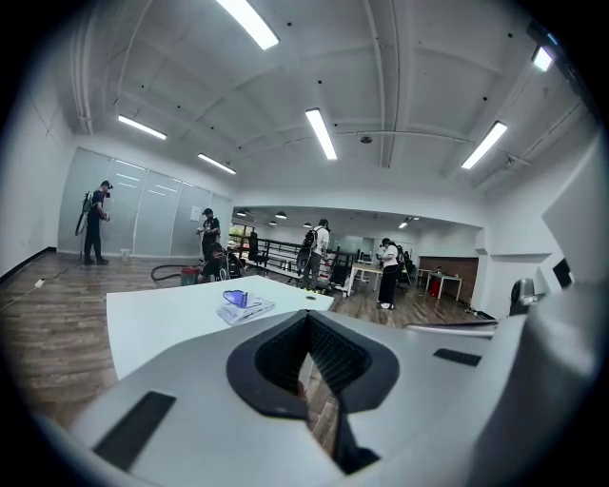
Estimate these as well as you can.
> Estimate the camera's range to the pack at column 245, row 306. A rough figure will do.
Approximately 47 centimeters.
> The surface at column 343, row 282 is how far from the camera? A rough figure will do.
Approximately 347 centimeters.
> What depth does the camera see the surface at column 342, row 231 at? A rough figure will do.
Approximately 522 centimeters.
